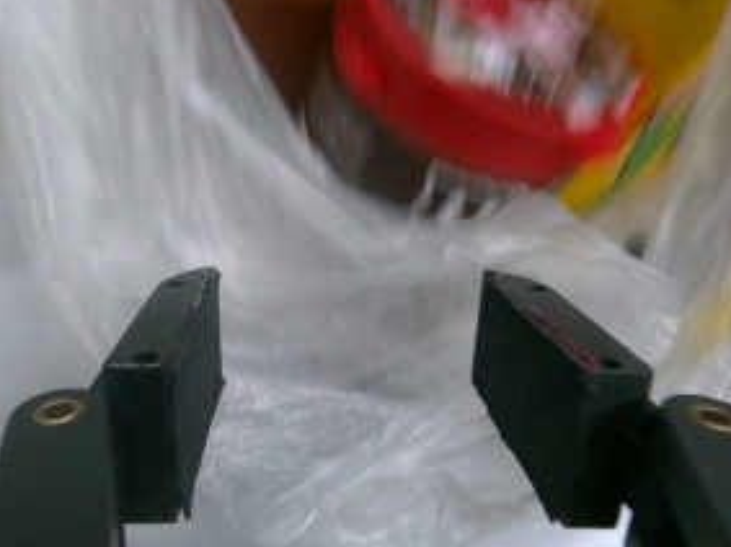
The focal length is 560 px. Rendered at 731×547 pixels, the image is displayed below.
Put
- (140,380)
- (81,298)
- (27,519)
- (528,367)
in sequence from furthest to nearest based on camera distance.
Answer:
1. (81,298)
2. (528,367)
3. (140,380)
4. (27,519)

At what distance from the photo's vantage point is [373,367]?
0.159m

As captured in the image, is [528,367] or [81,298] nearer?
[528,367]

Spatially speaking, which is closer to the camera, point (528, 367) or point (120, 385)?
point (120, 385)

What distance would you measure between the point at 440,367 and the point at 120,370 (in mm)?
112

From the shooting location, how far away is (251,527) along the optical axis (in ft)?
0.402

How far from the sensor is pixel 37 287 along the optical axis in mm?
134

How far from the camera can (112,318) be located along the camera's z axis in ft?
0.441

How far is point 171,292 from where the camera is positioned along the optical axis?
0.285 ft

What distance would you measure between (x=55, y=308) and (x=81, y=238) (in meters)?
0.023

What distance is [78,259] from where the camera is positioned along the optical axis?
143 mm

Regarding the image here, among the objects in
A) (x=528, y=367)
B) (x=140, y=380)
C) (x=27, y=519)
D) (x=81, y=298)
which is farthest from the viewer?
(x=81, y=298)

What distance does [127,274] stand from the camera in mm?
145

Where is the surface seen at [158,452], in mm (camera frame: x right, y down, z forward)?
(-26, 23, 68)

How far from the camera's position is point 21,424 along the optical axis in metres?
0.058

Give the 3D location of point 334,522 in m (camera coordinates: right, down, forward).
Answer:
(-0.007, 0.059, 0.131)

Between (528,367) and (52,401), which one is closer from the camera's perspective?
(52,401)

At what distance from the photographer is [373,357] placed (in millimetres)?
160

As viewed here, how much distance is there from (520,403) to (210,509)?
0.074 m

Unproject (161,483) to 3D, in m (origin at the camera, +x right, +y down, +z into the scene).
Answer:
(-0.026, 0.027, 0.068)

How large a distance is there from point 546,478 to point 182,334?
0.054 metres

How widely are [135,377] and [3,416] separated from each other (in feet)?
0.243
